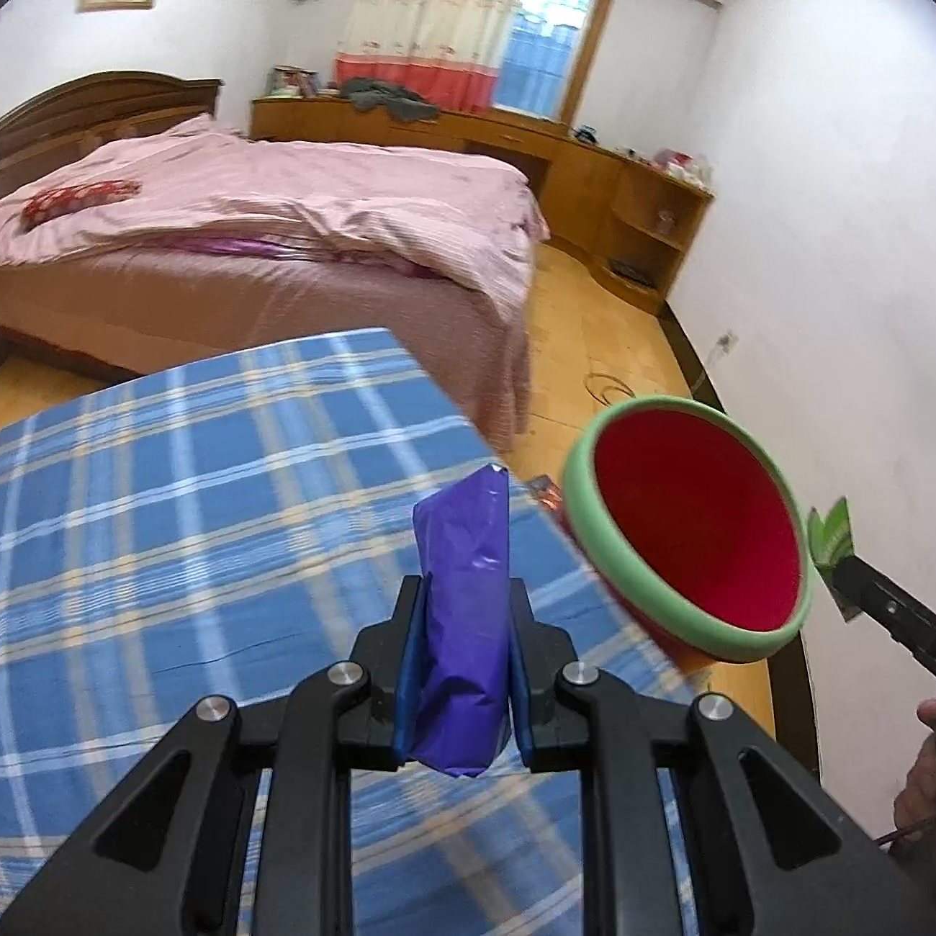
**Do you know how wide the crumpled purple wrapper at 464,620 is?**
2 centimeters

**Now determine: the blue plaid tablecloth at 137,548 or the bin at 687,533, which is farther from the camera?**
The bin

